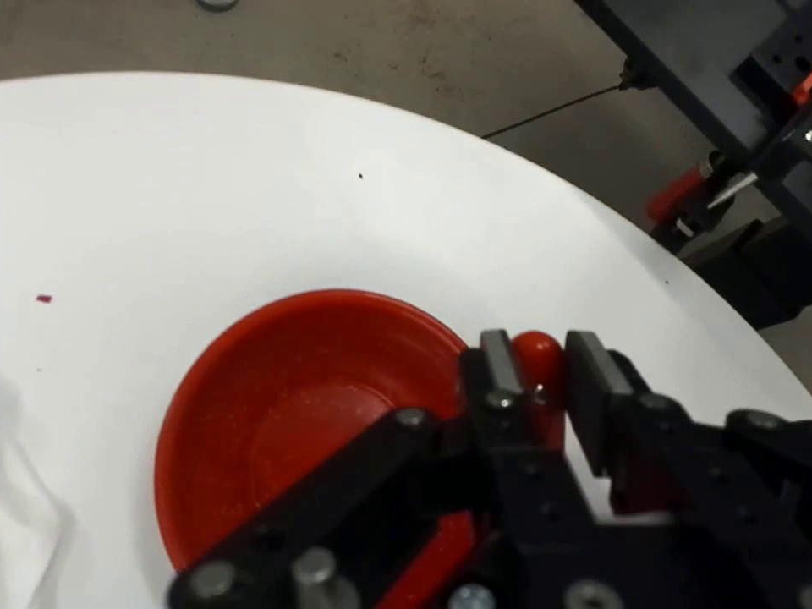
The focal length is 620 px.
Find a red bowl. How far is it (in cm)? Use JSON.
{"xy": [338, 356], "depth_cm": 32.4}
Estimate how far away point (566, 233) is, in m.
0.40
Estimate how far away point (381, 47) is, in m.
1.30
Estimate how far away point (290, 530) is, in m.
0.09
